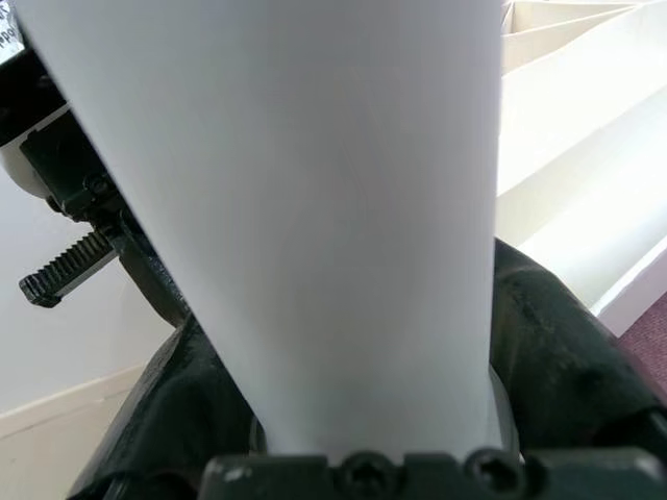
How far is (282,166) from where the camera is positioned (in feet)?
0.169

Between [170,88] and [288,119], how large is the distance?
0.047 ft

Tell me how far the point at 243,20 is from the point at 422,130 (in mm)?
24

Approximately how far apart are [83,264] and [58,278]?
11mm

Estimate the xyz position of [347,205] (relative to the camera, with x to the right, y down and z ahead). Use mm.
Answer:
(2, -5, 54)

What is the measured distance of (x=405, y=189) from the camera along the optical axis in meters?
0.054

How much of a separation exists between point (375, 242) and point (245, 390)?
0.098 ft

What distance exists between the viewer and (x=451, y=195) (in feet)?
0.189

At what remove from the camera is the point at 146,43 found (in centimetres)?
4.6

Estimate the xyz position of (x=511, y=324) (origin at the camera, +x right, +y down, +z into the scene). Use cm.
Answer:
(2.8, 1.2, 6.6)

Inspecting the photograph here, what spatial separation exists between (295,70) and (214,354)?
4.3 centimetres

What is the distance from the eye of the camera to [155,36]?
4.5cm

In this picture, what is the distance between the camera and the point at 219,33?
0.147 feet

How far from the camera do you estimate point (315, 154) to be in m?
0.051

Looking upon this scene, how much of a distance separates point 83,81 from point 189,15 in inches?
0.69

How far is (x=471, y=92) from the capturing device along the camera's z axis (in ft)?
0.171

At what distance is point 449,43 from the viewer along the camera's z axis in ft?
0.158

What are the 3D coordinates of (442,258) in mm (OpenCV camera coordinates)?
(16, 2, 61)
